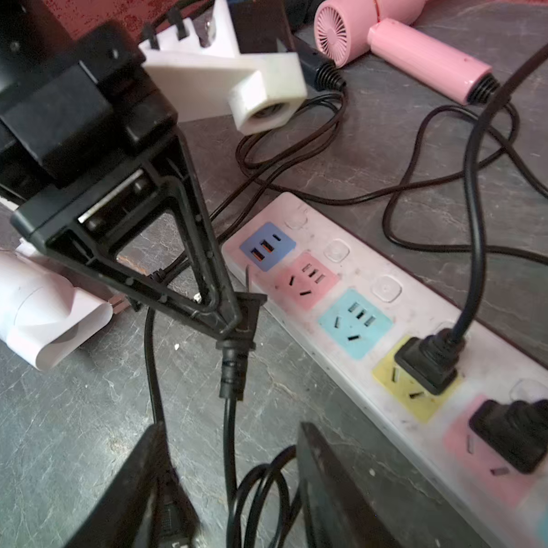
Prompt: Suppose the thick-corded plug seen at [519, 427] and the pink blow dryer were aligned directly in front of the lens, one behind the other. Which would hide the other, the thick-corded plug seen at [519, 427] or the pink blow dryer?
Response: The thick-corded plug

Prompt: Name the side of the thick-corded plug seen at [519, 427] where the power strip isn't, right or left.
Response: Right

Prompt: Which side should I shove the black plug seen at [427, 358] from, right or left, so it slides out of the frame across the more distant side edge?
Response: Right

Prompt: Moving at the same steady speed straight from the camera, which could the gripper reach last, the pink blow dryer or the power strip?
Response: The pink blow dryer

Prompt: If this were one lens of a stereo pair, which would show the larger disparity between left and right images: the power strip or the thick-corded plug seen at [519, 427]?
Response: The thick-corded plug

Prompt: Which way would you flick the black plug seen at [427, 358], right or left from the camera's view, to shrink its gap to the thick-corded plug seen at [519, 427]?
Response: Right

